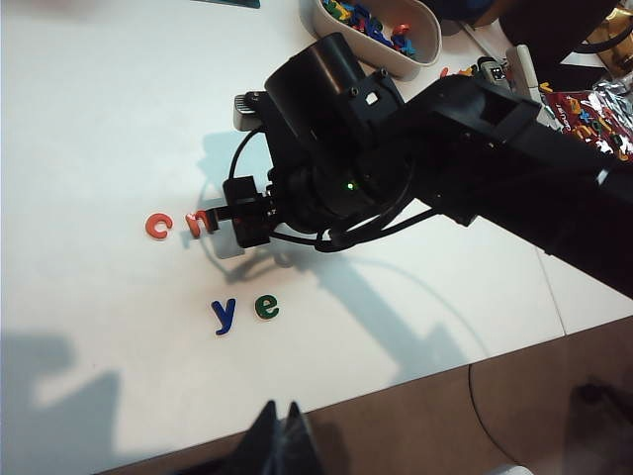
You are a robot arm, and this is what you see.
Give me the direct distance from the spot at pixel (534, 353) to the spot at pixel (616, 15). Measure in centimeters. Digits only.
110.2
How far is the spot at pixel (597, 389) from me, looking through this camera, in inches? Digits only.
64.3
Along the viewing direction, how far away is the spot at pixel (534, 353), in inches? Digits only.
61.3
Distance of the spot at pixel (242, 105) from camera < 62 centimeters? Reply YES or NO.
YES
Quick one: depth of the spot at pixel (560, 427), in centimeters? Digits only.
150.6
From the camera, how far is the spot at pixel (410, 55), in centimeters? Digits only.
64.2
